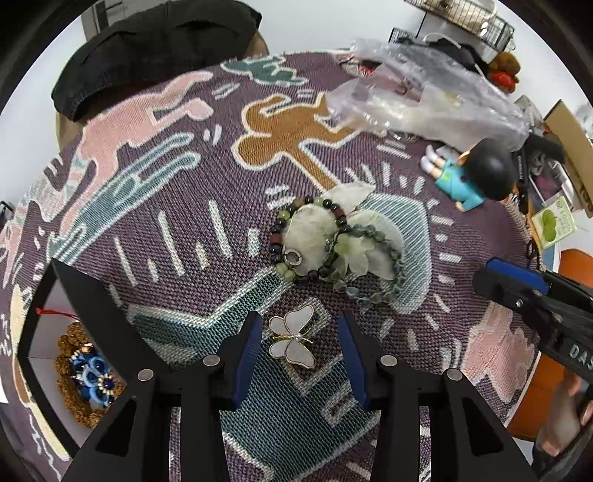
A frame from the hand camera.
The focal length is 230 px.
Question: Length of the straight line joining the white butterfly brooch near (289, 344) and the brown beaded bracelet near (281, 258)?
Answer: approx. 6 cm

